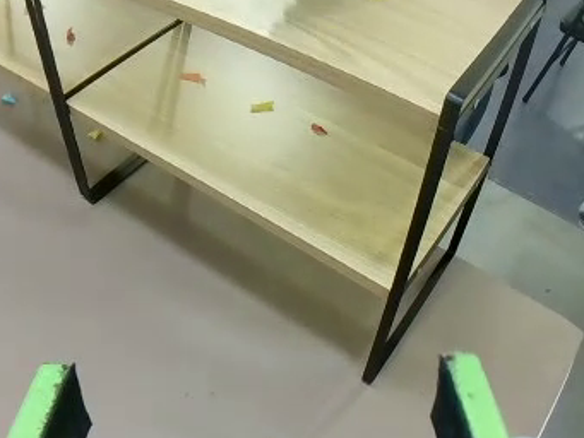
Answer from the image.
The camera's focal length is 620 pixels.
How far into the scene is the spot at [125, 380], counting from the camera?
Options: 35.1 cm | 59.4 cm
59.4 cm
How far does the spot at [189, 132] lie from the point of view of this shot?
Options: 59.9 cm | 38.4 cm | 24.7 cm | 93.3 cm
59.9 cm
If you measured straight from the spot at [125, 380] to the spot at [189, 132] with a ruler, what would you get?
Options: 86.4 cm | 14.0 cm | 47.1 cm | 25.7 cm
25.7 cm
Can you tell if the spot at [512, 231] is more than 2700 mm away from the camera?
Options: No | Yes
No
